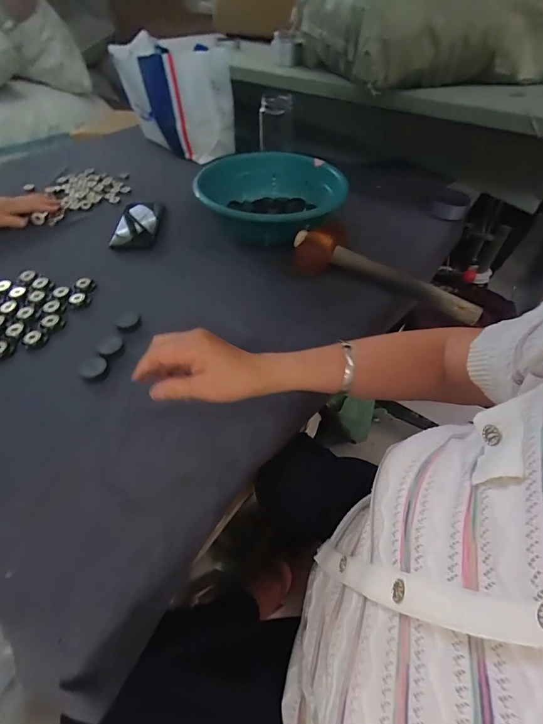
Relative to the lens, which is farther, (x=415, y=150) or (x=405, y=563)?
(x=415, y=150)

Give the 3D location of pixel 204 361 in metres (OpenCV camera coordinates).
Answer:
(-0.063, -0.001, 0.335)

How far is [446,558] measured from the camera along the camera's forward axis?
0.192m

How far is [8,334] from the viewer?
493 mm

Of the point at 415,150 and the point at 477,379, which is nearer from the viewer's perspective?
the point at 477,379

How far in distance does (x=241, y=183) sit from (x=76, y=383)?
511 mm

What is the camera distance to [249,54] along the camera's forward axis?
36.72 inches

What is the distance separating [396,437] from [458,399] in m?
0.601

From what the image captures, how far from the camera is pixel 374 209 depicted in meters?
0.741

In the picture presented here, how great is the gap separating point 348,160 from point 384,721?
1.111 metres

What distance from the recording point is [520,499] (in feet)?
0.561

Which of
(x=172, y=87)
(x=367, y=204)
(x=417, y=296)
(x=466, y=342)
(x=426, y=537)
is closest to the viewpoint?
(x=426, y=537)

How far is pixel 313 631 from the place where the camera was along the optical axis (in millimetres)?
309

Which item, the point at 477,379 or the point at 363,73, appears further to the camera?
the point at 363,73

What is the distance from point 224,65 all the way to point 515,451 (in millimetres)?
973

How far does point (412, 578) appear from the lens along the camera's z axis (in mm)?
203

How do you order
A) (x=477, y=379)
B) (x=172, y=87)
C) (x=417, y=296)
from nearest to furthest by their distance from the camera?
(x=477, y=379)
(x=417, y=296)
(x=172, y=87)

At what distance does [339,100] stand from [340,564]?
821 mm

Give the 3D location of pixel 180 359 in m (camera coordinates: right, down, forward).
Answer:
(-0.084, -0.003, 0.333)

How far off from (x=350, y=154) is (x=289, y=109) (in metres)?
0.294

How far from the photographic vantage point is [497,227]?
981mm

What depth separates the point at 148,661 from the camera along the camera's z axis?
33.3 centimetres

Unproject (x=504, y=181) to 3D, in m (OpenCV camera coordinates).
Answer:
(0.499, -0.387, 0.766)
